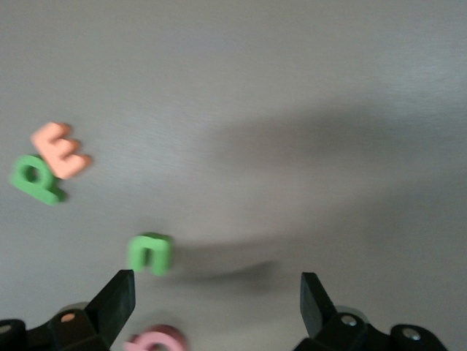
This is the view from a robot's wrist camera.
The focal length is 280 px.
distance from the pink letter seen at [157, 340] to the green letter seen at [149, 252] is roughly 0.057m
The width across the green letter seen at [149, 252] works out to 0.027m.
